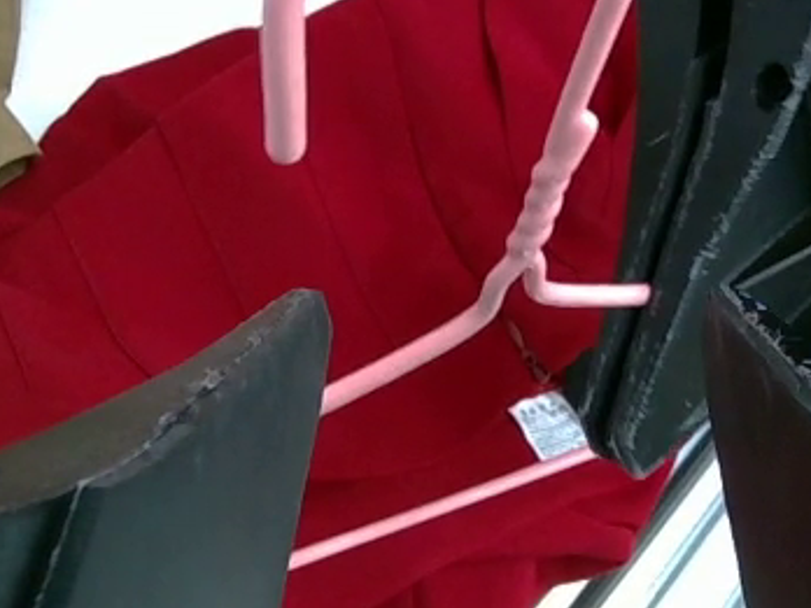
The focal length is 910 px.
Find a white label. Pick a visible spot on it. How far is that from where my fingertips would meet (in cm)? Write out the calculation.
Where the fingertips would meet: pixel (511, 313), depth ≈ 14.9 cm
White label: pixel (548, 420), depth ≈ 35.9 cm
Forward = object depth − fingertip depth = 35.9 − 14.9 = 21.0 cm
Right of the fingertips ≈ 1.2 cm
Down from the fingertips ≈ 6.7 cm
Straight-line distance = √(forward² + right² + down²) = √(21.0² + 1.2² + 6.7²) = 22.1 cm
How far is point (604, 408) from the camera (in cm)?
19.3
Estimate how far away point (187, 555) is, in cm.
9.0
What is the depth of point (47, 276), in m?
0.334
